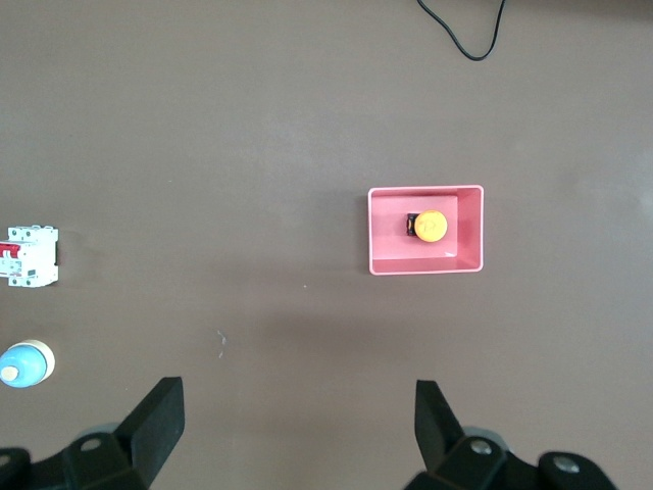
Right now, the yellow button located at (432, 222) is 359 millimeters from the gripper tips.
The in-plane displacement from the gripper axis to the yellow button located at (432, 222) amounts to 140 millimeters right and 52 millimeters up.
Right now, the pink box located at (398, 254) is 422 millimeters from the gripper tips.
